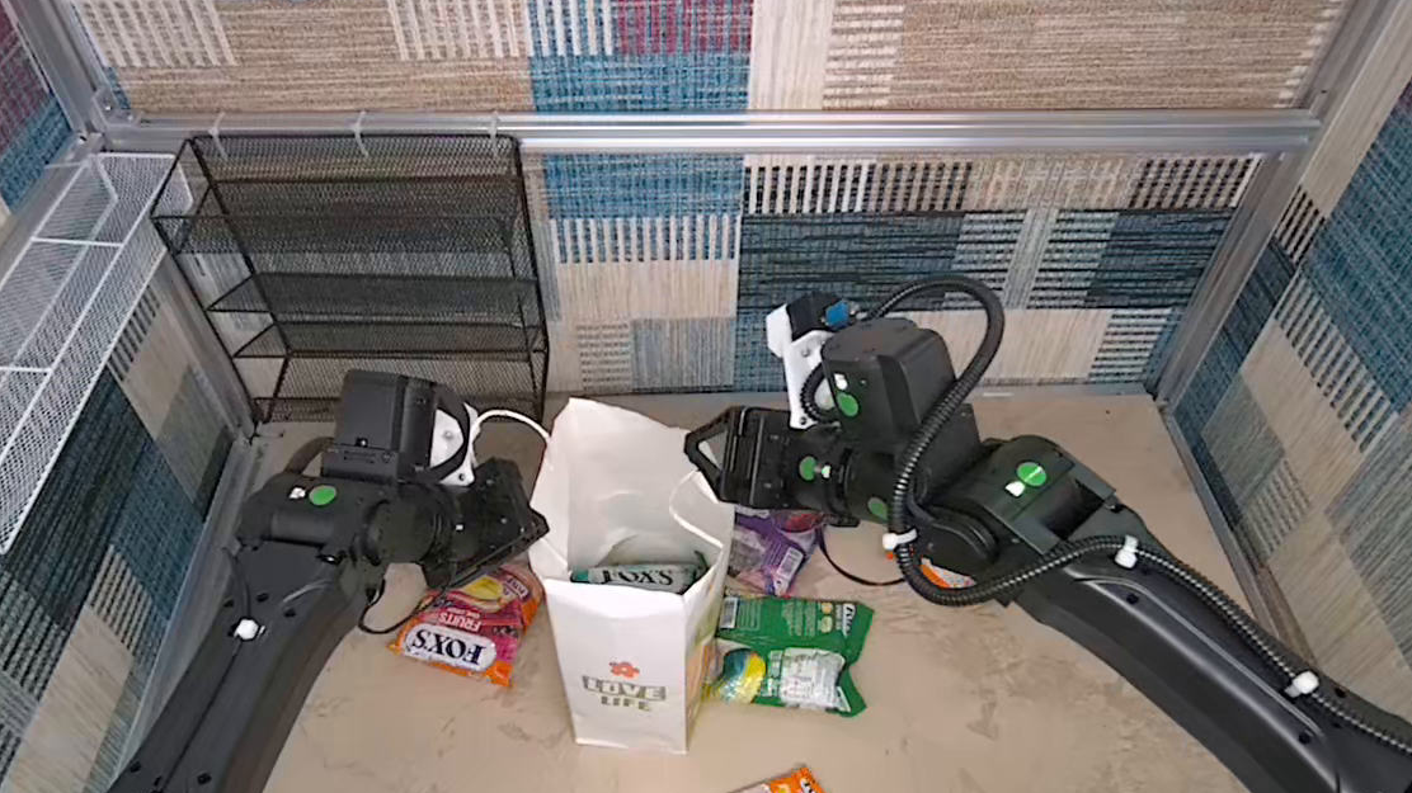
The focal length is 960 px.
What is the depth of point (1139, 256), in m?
1.14
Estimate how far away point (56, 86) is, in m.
0.90
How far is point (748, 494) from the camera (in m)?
0.63
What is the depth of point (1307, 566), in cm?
102.9
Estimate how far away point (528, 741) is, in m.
0.94
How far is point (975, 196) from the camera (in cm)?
107.7
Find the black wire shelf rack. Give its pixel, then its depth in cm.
(319, 259), 110.5 cm
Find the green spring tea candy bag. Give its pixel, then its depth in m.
(782, 652), 0.972 m
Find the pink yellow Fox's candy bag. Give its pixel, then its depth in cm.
(479, 623), 98.1 cm
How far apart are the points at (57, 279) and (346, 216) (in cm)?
29.6
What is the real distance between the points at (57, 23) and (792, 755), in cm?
94.9
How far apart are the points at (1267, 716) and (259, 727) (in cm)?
48.2
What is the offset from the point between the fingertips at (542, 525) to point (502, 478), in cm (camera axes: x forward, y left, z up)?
-10.1, 1.6, 3.8
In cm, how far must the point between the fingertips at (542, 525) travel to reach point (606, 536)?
21.8
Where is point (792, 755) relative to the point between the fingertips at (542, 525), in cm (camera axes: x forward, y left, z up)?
11.8, -22.4, -22.5
